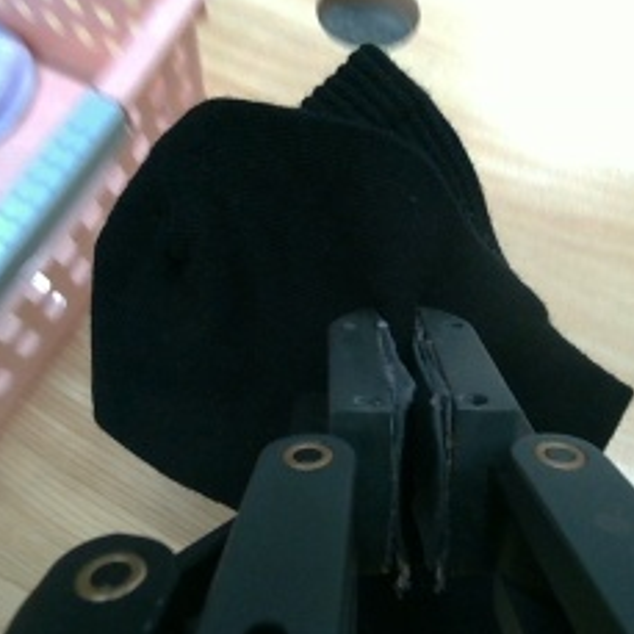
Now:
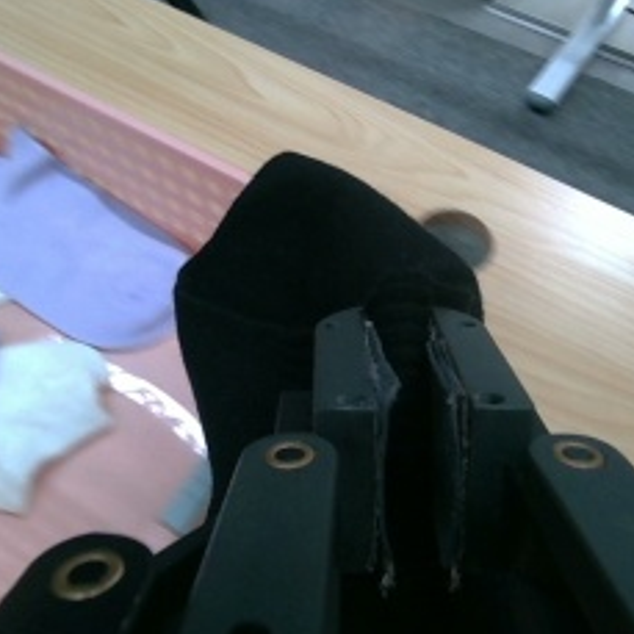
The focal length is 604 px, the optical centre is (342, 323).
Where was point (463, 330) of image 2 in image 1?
on the gripper
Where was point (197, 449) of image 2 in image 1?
[38, 279]
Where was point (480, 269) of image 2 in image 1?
[402, 43]
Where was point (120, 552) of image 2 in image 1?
on the gripper
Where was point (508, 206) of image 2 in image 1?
out of view
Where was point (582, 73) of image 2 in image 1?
out of view
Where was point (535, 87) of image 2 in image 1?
out of view
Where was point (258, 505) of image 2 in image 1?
on the gripper
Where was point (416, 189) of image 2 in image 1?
out of view
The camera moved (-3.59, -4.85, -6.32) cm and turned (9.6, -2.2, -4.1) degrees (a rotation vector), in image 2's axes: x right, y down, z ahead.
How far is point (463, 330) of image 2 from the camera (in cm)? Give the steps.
Match in image 1: it moves with the camera, so can't triangulate
Depth: about 9.7 cm
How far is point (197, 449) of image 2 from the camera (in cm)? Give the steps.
Match in image 1: (38, 279)
Lens distortion: small
With the camera's turn undone = (38, 279) rotated by (-9.6, 2.2, 4.1) degrees = (67, 360)
Disparity in x = 67 - 197 = -130 px
Pixels from centre = 67 - 342 = -275 px
Depth = (focal length * move right - pixels from centre * move ahead) / disparity = (604 * (-3.59) - (-275) * (-6.32)) / (-130) = (-2168.36 - 1738) / (-130) = -3906.36 / (-130) = 30.0 cm
